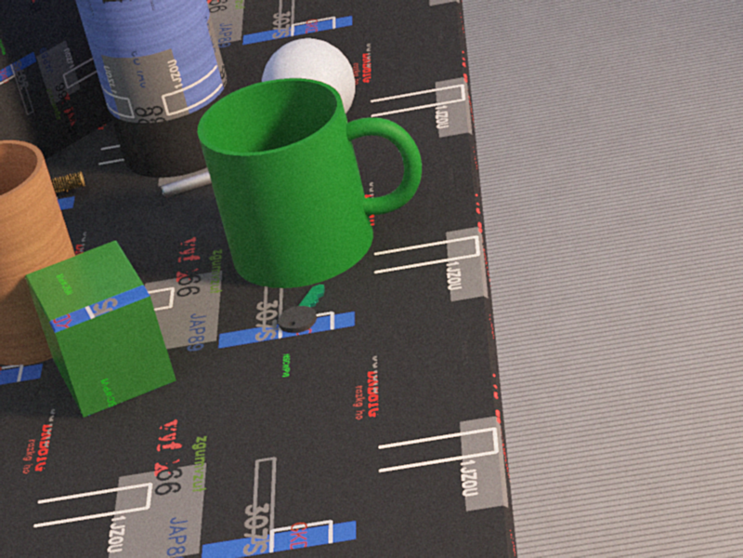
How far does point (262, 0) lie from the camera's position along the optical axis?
1542mm

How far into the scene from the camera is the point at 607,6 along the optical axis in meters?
3.38

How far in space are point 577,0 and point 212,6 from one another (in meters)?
1.93

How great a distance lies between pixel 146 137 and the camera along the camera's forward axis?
1.35 m

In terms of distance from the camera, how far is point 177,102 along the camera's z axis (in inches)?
52.56

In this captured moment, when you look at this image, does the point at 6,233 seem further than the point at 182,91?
No

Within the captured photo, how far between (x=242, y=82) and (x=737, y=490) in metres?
1.13

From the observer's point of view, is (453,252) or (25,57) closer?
(453,252)

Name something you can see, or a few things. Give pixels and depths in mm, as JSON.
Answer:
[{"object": "mug", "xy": [298, 186], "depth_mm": 1199}, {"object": "key", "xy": [302, 312], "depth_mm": 1206}]

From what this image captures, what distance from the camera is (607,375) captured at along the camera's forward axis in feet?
8.59

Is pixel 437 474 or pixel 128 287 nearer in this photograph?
pixel 437 474

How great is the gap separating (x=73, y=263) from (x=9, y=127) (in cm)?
22.5

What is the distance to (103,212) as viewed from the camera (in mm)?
1343

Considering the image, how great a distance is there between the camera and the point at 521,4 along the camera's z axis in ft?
11.29

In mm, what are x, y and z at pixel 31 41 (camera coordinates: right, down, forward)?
(-213, -148, 1376)

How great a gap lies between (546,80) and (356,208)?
6.652 feet

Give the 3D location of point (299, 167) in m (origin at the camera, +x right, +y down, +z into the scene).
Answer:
(-0.039, -0.060, 1.194)

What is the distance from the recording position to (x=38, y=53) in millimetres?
1383
